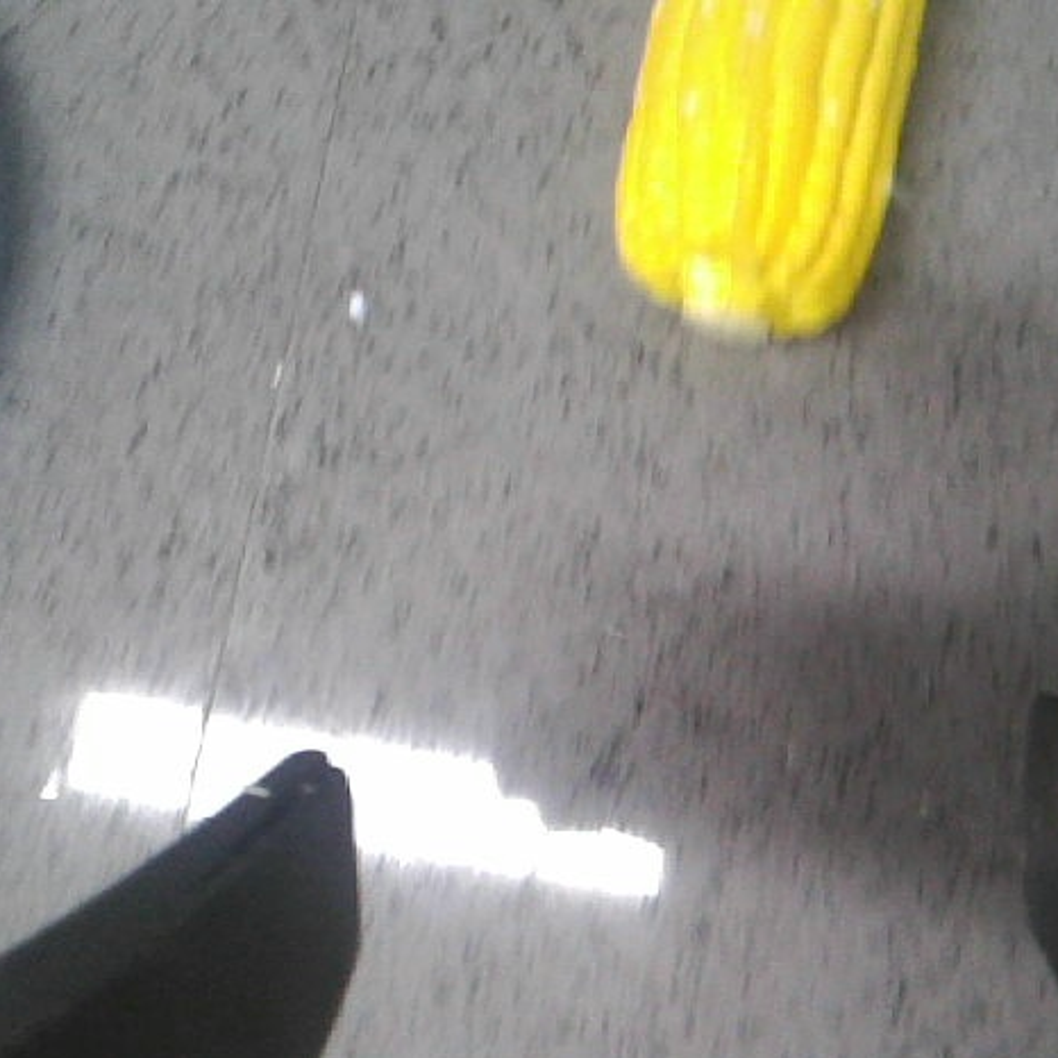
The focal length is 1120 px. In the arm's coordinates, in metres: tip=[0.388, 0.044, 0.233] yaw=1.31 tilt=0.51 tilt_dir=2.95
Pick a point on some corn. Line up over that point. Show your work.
Corn: at (761, 141)
Where the gripper would land: (725, 755)
Offset right in the picture: about 0.011 m
Offset up in the picture: about 0.110 m
Picture right, in the arm's axes = (cos(yaw), sin(yaw)) = (cos(1.31), sin(1.31)) = (0.258, 0.966)
Picture up, in the arm's axes = (-sin(yaw), cos(yaw)) = (-0.966, 0.258)
Move = offset right * picture right + offset up * picture up = 0.011 * (0.258, 0.966) + 0.110 * (-0.966, 0.258) = (-0.103, 0.039) m
Target = tip + move = (0.388, 0.044) + (-0.103, 0.039) = (0.285, 0.083) m
Length of the move = sqrt((-0.103)^2 + 0.039^2) = 0.110 m
Lined up before the move (within 0.02 m)? 0.110 >= 0.02, so no
